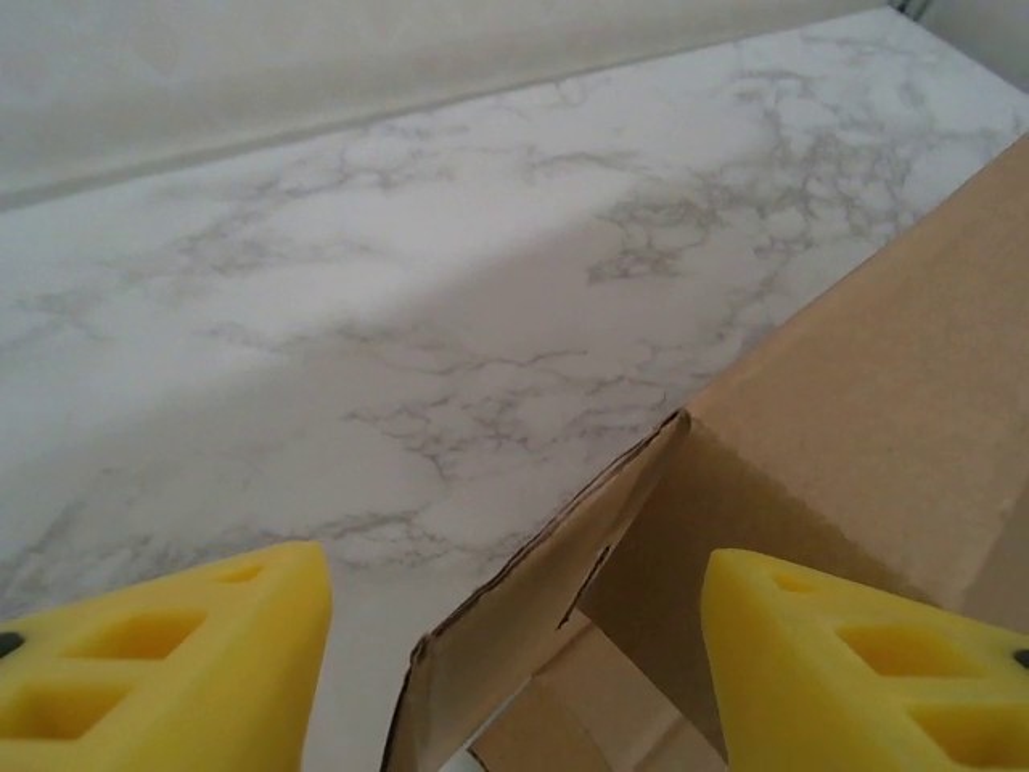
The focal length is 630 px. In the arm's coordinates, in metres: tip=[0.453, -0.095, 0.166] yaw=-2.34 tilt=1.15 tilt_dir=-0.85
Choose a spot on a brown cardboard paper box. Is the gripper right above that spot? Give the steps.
Brown cardboard paper box: pixel (859, 449)
Going straight down, the gripper lands at: (444, 720)
Error right in the picture ≈ 0.058 m
Error up in the picture ≈ 0.022 m
Picture right, in the arm's axes = (cos(yaw), sin(yaw)) = (cos(-2.34), sin(-2.34)) = (-0.696, -0.718)
Picture up, in the arm's axes = (-sin(yaw), cos(yaw)) = (0.718, -0.696)
Move = error right * picture right + error up * picture up = 0.058 * (-0.696, -0.718) + 0.022 * (0.718, -0.696) = (-0.025, -0.057) m
New position = tip + move = (0.453, -0.095) + (-0.025, -0.057) = (0.428, -0.152) m
Length of the move = sqrt((-0.025)^2 + (-0.057)^2) = 0.062 m
Lined up (within 0.02 m)? 0.062 >= 0.02, so no
